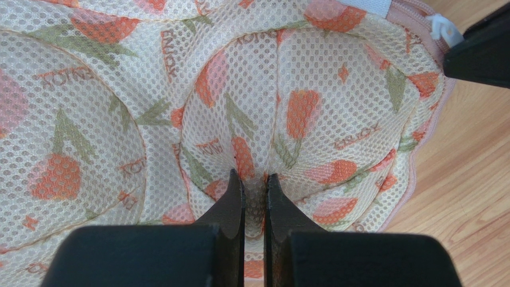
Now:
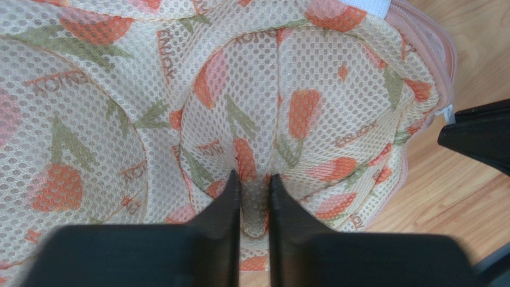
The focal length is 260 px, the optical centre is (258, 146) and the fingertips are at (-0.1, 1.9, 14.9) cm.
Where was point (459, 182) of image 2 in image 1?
[499, 195]
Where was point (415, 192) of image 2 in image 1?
[447, 206]
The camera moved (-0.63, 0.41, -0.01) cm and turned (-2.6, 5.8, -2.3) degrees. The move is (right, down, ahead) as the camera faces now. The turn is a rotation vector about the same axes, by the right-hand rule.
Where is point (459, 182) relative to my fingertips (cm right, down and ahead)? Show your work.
Match in image 1: (499, 195)
Lens distortion: small
Without the rotation = (499, 195) rotated by (2.6, -5.8, 2.3) degrees = (451, 188)
Parallax in x = 451 − 459 = -8 px, too small to triangulate
Depth by eye ≈ 19.7 cm
Right of the camera ≈ 15.5 cm
Down from the camera ≈ 2.8 cm
From the fingertips = (right, down, depth) − fingertips = (15.5, 2.8, 19.7) − (-0.1, 1.9, 14.9) = (15.6, 0.9, 4.8) cm
Between the fingers? no
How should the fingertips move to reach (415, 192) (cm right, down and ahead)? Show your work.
Match in image 1: (447, 206)
Lens distortion: small
Without the rotation = (447, 206) rotated by (2.6, -5.8, 2.3) degrees = (406, 197)
Parallax in x = 406 − 415 = -9 px, too small to triangulate
Depth by eye ≈ 19.2 cm
Right of the camera = (x − centre x) × depth ÷ focal length = (415 − 258) × 19.2 ÷ 260 = 11.6 cm
Down from the camera = (y − centre y) × depth ÷ focal length = (192 − 146) × 19.2 ÷ 260 = 3.4 cm
From the fingertips = (right, down, depth) − fingertips = (11.6, 3.4, 19.2) − (-0.1, 1.9, 14.9) = (11.7, 1.5, 4.3) cm
Between the fingers? no
